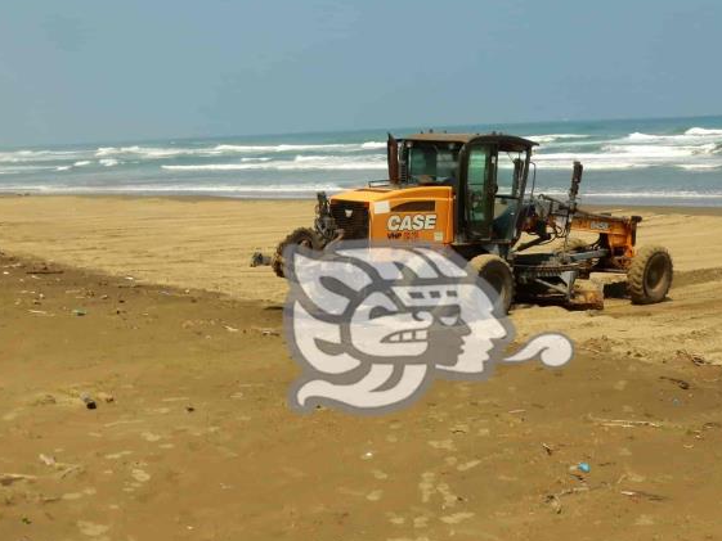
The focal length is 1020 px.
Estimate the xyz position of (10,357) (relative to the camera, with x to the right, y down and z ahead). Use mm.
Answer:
(-3308, 840, 9842)

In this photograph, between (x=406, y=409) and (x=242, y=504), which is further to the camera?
(x=406, y=409)

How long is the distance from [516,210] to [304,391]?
5.16m

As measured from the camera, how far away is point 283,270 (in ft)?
42.2

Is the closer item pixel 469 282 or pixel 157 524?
pixel 157 524

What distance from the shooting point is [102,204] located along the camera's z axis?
111 feet

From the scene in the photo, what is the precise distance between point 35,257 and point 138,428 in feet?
39.6

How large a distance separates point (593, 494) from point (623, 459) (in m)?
0.75

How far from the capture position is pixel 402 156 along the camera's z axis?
1293cm

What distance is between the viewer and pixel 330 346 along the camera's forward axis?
426 inches

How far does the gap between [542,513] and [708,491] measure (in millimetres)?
1197

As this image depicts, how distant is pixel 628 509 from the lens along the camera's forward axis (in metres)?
6.18

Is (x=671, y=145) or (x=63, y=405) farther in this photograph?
(x=671, y=145)

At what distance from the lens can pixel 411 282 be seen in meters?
11.9

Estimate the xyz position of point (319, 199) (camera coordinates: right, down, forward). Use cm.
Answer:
(-49, -85, 1241)

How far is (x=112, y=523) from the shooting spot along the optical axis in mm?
5894

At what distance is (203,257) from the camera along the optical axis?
62.4ft

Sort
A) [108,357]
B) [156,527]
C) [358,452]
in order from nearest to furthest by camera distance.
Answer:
[156,527] < [358,452] < [108,357]

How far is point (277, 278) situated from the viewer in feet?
52.8

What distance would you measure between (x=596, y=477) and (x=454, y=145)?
6333 millimetres

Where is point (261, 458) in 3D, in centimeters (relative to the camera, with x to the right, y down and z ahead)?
(-69, 132, 713)

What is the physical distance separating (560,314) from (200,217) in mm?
16493

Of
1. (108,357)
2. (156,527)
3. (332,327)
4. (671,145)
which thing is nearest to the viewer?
(156,527)
